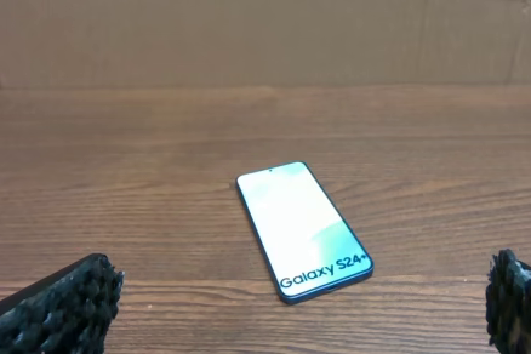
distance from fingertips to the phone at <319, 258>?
The phone at <319, 258> is 21.9 centimeters away.

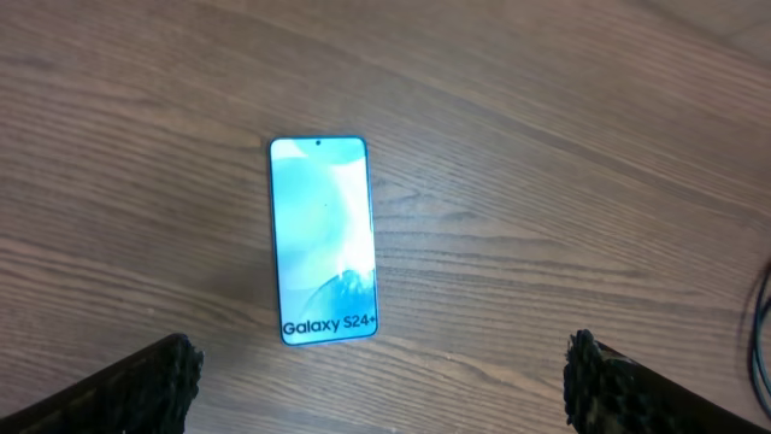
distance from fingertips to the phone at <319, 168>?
The phone at <319, 168> is 22.3 centimeters away.

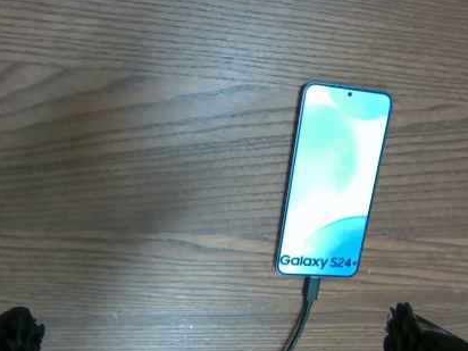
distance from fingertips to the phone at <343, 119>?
The phone at <343, 119> is 23.9 centimeters away.

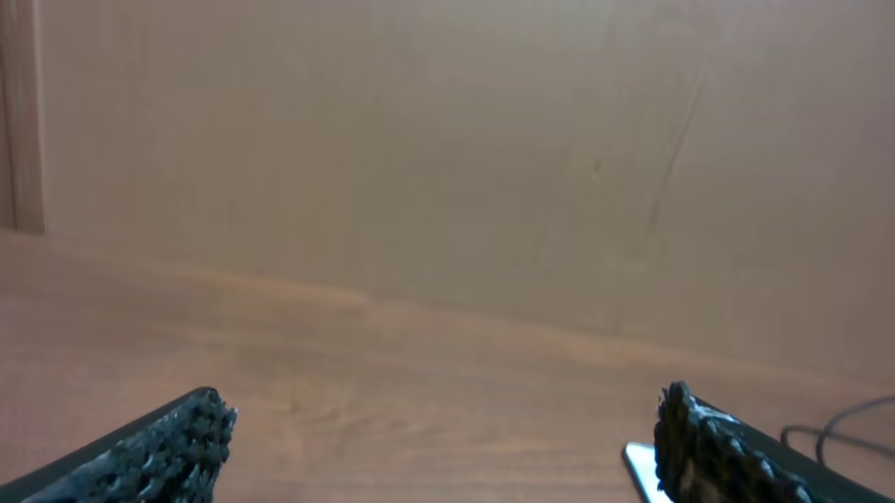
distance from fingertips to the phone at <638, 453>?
The phone at <638, 453> is 40.2 centimeters away.

